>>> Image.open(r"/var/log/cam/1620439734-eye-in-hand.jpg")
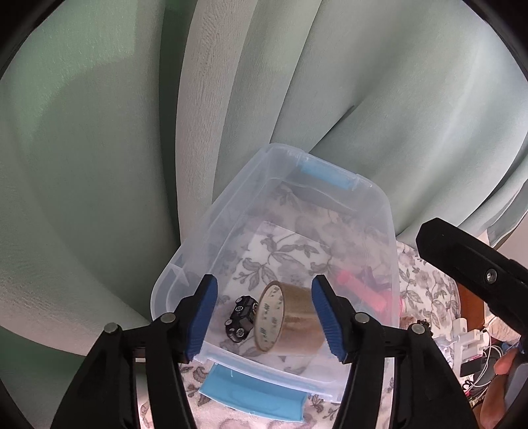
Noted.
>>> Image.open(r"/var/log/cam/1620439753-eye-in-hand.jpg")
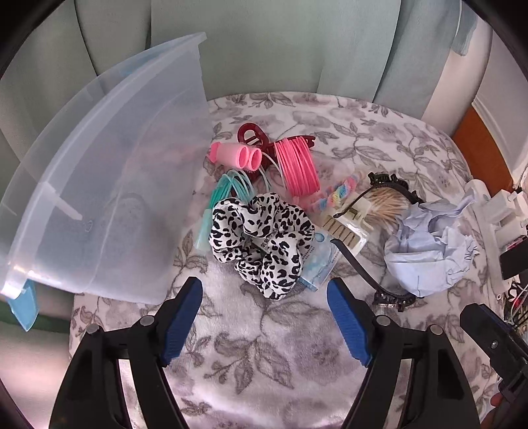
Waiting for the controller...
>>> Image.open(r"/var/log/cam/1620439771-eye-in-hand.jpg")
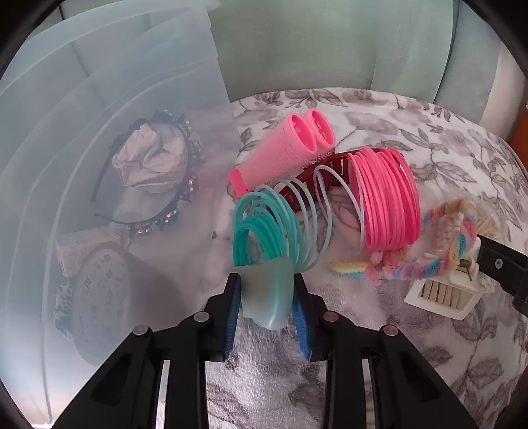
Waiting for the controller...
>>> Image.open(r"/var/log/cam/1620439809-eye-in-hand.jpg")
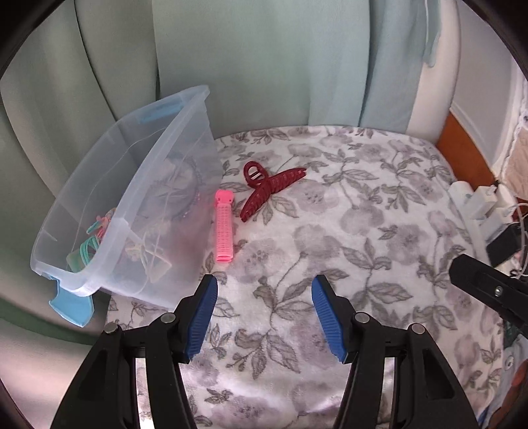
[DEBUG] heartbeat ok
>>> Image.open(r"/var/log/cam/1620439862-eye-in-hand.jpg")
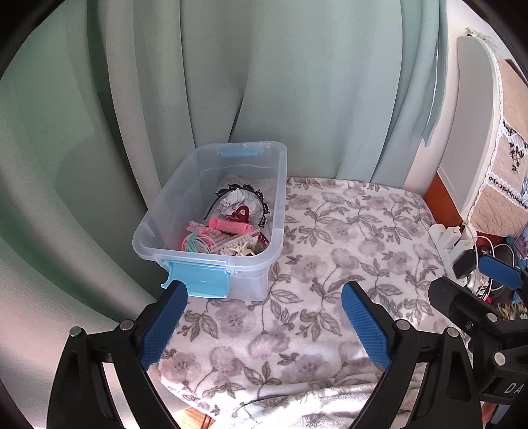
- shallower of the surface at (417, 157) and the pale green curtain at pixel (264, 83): pale green curtain at pixel (264, 83)
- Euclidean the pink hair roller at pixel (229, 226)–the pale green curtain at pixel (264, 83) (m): 0.305
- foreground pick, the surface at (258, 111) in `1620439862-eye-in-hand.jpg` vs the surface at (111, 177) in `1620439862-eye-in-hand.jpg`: surface at (111, 177) in `1620439862-eye-in-hand.jpg`
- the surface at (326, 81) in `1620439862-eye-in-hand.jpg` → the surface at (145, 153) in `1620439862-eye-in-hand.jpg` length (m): 0.381
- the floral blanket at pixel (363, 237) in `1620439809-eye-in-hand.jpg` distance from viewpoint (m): 0.241
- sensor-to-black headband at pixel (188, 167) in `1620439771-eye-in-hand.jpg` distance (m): 0.173
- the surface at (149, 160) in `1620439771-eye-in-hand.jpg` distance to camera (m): 0.170
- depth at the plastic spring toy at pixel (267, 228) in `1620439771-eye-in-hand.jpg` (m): 0.103
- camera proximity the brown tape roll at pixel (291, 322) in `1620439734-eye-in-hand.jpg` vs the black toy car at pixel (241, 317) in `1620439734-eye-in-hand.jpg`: brown tape roll
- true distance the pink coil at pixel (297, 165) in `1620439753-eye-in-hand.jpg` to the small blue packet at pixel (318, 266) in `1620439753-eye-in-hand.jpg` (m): 0.089
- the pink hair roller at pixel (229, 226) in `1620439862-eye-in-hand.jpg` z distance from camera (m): 0.393
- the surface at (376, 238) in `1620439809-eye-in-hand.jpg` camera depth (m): 0.237
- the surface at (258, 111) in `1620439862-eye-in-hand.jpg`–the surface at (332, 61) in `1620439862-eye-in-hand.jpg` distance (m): 0.204
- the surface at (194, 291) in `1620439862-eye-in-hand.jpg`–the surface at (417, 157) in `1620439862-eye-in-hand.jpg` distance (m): 0.659
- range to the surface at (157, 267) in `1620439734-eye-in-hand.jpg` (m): 0.328
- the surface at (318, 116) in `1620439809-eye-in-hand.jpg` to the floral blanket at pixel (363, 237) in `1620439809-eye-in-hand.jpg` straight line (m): 0.259
